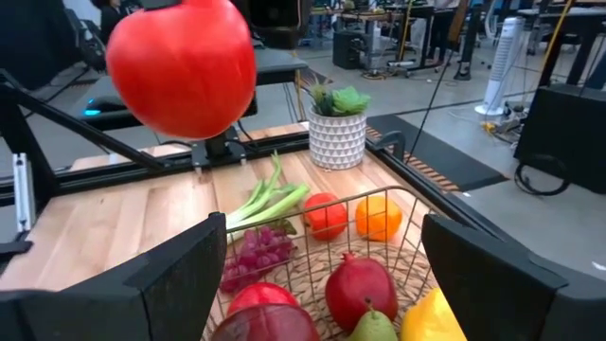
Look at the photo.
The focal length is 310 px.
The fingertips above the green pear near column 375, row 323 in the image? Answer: yes
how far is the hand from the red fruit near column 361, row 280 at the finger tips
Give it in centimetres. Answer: 24.6
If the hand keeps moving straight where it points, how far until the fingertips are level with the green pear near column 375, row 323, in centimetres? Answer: 10.8
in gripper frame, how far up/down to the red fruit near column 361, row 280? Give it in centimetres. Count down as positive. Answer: +16.8
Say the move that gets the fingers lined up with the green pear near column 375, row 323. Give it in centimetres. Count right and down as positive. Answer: (+5.4, +16.1)
